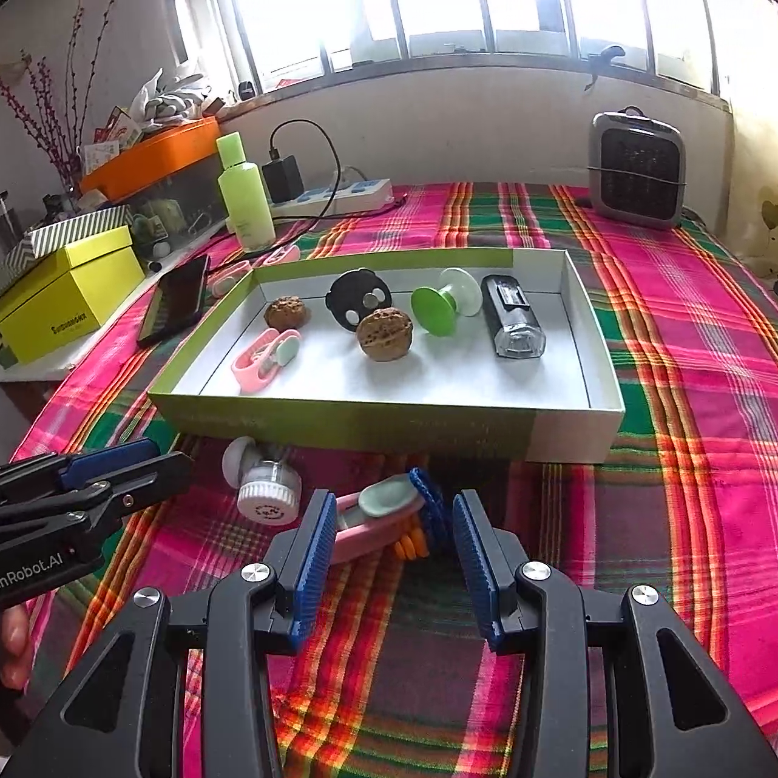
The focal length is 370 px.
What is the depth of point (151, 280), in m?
0.458
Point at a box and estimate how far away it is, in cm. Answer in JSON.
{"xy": [547, 409], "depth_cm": 13.1}
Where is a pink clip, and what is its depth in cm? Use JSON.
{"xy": [260, 363], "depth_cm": 21.1}
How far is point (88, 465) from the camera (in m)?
0.140
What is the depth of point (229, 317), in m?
0.253
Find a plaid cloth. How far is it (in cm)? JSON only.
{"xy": [402, 700], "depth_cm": 10.1}
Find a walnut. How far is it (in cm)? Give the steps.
Location: (385, 332)
Edge pixels: (359, 343), (412, 326)
Size in the image = sqrt((412 - 359)**2 + (343 - 326)**2) = 56 px
Real size ~ 3.1 cm
Depth = focal length * real size / size in the image = 370 * 3.1 / 56 = 20.5 cm
